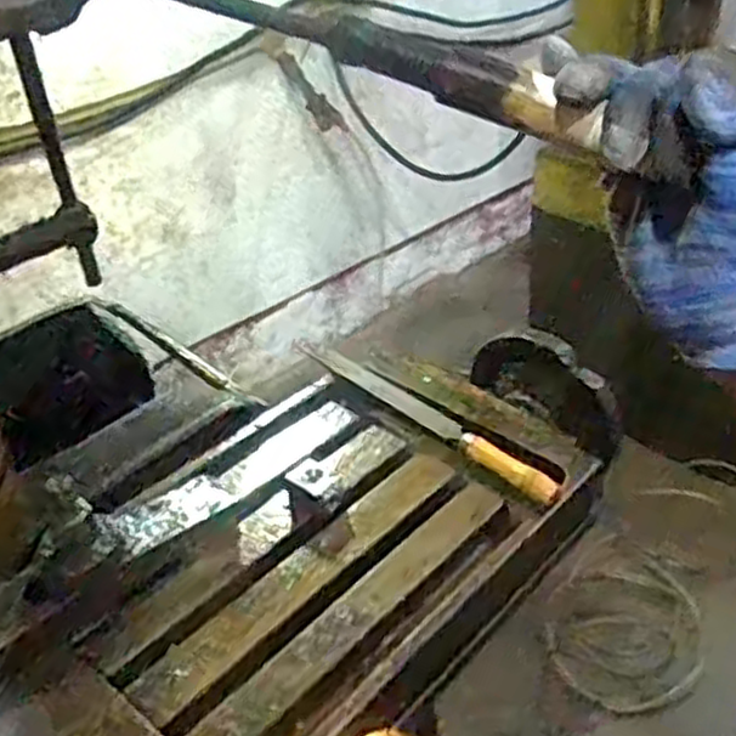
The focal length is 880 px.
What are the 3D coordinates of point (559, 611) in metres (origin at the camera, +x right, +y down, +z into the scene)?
(0.342, 0.425, 1.580)

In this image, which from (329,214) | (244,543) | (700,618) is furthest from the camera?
(329,214)

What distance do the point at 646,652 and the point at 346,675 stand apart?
115.3cm

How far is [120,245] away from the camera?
1.832 meters

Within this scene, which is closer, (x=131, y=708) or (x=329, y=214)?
(x=131, y=708)

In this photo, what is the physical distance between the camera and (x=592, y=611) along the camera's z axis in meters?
1.601

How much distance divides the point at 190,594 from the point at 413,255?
6.665 ft

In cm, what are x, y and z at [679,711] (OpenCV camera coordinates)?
(51.3, 55.6, 146.1)

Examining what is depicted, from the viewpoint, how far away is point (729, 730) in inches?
57.36

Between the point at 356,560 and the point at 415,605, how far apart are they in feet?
0.153

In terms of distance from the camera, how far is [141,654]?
1.780 feet

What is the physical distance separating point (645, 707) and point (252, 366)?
1.153m

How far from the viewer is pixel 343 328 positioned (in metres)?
2.434

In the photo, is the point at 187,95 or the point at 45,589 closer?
the point at 45,589

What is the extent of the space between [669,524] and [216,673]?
1381 mm

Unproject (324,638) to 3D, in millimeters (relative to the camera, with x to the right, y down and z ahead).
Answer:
(-23, 154, 535)

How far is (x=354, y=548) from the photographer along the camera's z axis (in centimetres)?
58.5

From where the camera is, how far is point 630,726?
142.6 cm

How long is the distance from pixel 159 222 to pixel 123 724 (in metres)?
1.470

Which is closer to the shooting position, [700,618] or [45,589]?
[45,589]

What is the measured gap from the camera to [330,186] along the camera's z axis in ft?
7.023

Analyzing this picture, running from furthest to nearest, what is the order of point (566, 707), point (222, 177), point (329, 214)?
point (329, 214) → point (222, 177) → point (566, 707)

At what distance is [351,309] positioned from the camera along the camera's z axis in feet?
7.877
